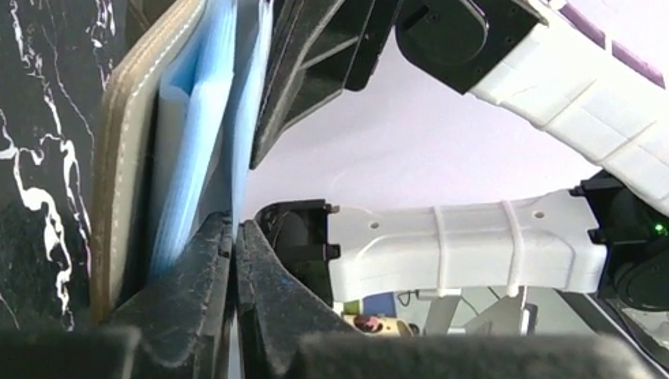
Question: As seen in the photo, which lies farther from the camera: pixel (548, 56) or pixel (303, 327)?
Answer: pixel (548, 56)

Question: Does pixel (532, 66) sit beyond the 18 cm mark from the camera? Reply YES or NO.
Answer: YES

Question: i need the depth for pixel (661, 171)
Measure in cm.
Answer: 39.6

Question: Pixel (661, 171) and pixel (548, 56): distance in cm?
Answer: 12.0

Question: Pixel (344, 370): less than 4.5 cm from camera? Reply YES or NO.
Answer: YES

